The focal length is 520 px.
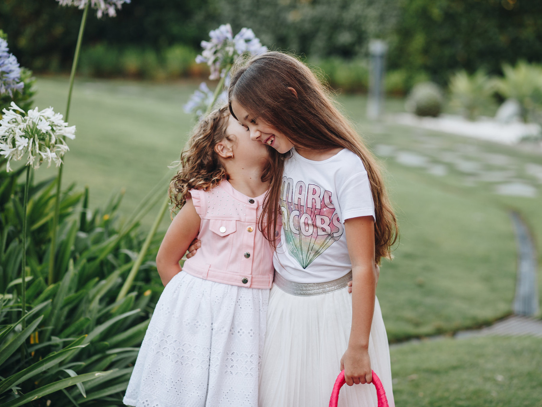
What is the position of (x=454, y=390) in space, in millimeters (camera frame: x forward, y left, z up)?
(2744, -969, -987)

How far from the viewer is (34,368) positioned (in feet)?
6.03

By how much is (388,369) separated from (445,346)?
1.87m

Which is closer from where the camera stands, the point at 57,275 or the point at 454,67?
the point at 57,275

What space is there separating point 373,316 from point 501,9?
15407 mm

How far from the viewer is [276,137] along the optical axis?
1563 mm

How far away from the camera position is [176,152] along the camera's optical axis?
24.8 ft

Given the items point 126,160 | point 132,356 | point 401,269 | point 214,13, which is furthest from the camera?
point 214,13

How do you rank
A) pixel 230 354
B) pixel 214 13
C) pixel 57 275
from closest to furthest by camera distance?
1. pixel 230 354
2. pixel 57 275
3. pixel 214 13

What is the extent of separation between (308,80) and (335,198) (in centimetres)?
37

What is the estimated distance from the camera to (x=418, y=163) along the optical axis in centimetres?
888

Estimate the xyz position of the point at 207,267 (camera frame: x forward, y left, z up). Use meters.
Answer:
(1.68, 0.20, -0.21)

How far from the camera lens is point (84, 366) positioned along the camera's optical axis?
6.89 ft

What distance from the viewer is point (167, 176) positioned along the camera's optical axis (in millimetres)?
2680

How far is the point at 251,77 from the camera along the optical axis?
1.54 m

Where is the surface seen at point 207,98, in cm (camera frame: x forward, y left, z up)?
(274, 34, 55)

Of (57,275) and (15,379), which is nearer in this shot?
(15,379)

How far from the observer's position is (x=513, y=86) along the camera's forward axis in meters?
12.4

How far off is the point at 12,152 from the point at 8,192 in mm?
1600

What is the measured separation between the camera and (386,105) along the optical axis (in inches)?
595

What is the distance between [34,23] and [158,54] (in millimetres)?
4008

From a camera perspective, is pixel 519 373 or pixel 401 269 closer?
pixel 519 373

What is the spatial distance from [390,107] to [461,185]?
7550 millimetres
